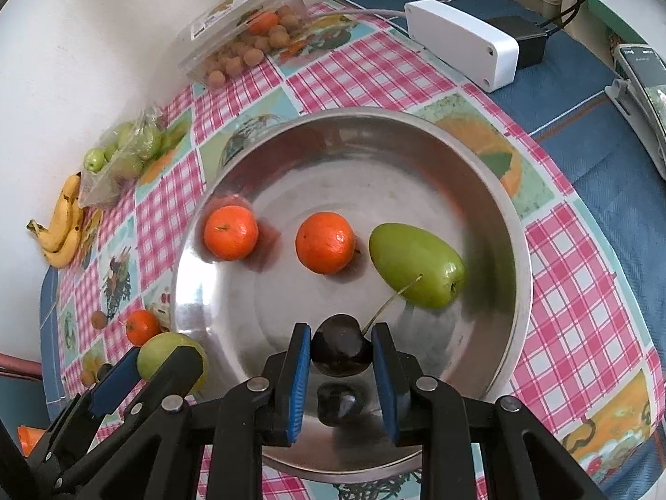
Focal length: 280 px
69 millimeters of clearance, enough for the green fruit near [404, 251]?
yes
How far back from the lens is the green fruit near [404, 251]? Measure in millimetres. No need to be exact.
The camera is 136 millimeters from the green fruit near [404, 251].
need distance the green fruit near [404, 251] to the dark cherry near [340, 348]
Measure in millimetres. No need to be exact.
Looks like 57 millimeters.
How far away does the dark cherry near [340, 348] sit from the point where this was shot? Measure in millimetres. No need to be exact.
Its depth is about 111 millimeters.
